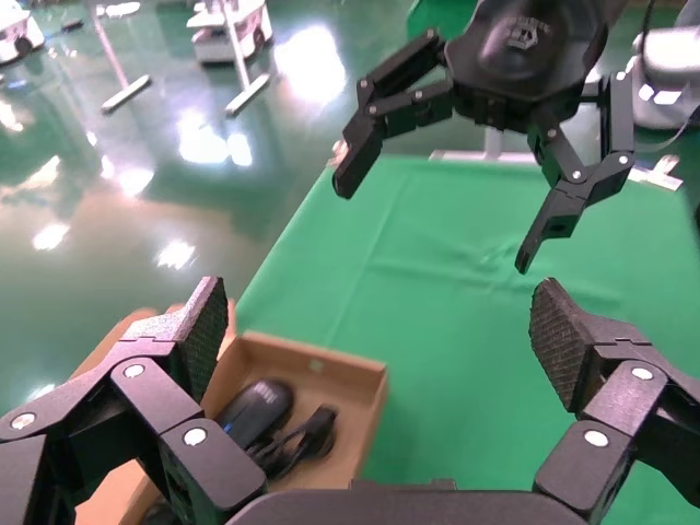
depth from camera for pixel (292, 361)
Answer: It's roughly 0.56 m from the lens.
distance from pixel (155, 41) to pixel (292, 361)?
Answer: I'd say 4.38 m.
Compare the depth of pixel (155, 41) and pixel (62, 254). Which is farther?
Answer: I think pixel (155, 41).
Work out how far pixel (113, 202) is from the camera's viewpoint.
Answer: Roughly 2.26 m.
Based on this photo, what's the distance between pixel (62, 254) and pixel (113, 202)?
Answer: approx 0.37 m
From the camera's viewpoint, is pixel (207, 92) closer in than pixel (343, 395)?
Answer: no
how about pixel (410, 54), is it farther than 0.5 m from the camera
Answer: no
